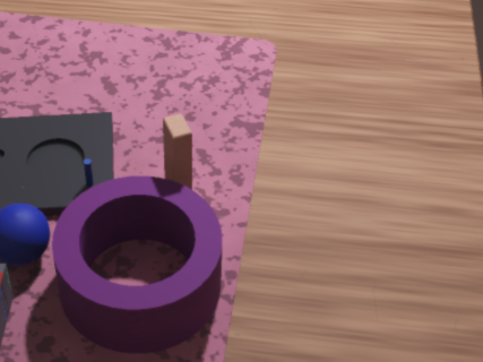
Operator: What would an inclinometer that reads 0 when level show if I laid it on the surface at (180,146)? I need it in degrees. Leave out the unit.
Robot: 90
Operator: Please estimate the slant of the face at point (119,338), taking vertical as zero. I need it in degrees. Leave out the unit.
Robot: 0
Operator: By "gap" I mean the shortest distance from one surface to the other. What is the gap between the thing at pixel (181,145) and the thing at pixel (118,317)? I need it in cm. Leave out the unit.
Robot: 0.7
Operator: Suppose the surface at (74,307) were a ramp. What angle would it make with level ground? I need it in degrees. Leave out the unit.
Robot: 90
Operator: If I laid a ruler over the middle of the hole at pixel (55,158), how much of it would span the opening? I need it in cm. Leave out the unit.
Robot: 4.5
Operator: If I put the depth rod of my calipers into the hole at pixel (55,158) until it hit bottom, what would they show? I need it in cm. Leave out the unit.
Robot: 0.5
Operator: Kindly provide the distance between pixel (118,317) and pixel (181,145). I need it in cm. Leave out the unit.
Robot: 12.6
